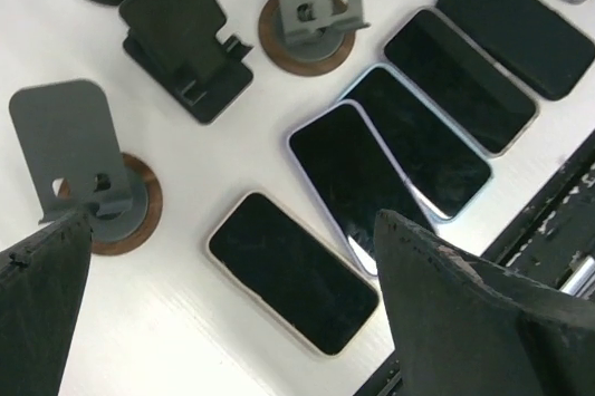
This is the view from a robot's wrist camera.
how far left-right is the dark phone at pixel 544,50 relative to the hand
No need to be exact. Answer: right: 30 cm
What forward advance puts the fingertips level with the dark phone at pixel 544,50? No need to be exact. Answer: 29 cm
does the gripper need to shift left to line up with the phone stand at pixel 172,12 Answer: yep
